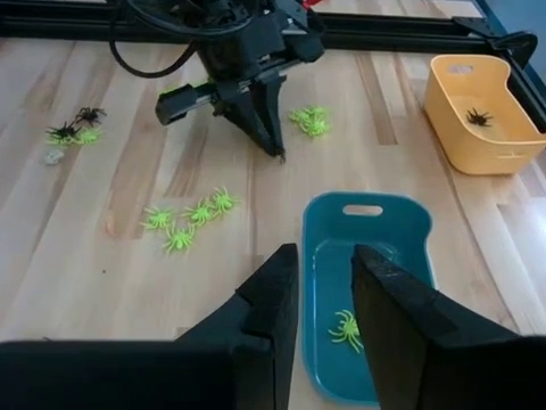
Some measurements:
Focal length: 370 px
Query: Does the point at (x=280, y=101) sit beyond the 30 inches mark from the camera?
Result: No
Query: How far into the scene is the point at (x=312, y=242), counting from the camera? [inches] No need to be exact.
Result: 12
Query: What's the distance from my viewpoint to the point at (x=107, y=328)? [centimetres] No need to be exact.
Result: 29
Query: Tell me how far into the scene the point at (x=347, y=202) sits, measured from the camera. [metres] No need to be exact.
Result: 0.30
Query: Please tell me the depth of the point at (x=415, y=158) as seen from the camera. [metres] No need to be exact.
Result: 0.41
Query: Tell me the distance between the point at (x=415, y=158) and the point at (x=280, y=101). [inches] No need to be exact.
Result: 7
